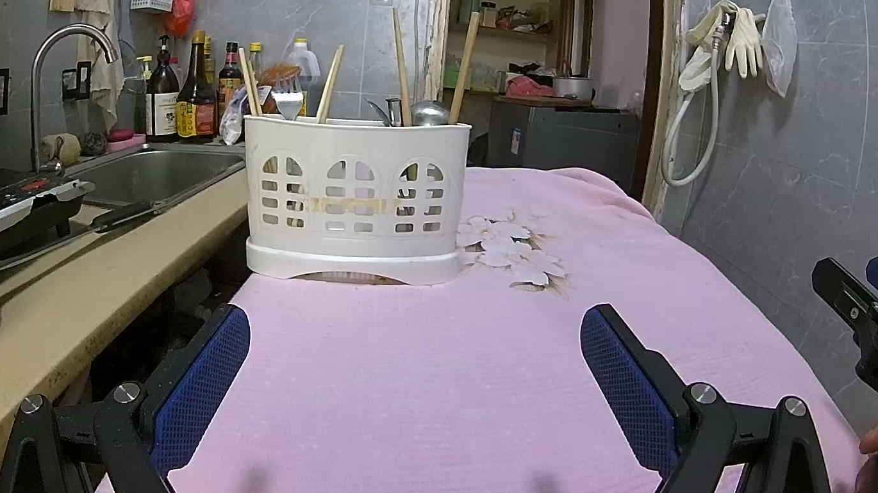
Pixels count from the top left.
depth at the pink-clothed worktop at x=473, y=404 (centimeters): 18.5
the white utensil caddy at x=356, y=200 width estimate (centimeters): 11.9
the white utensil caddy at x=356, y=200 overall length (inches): 6.8
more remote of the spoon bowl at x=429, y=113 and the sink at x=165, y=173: sink
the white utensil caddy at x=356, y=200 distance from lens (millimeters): 294
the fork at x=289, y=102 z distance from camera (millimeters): 331
